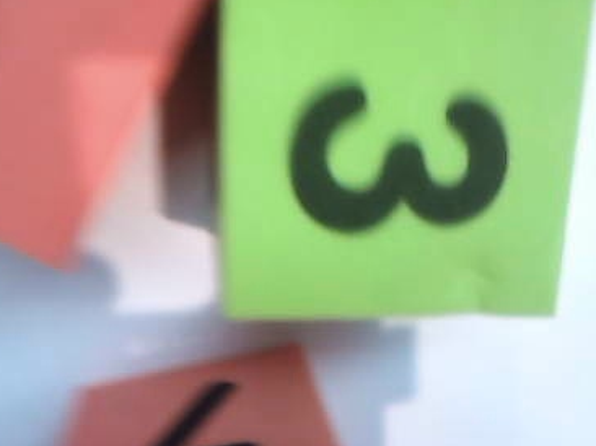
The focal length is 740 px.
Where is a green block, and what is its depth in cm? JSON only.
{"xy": [401, 93], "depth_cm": 10.2}
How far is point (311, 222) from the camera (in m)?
0.11
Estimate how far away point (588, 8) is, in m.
0.10
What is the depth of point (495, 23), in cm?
10.1
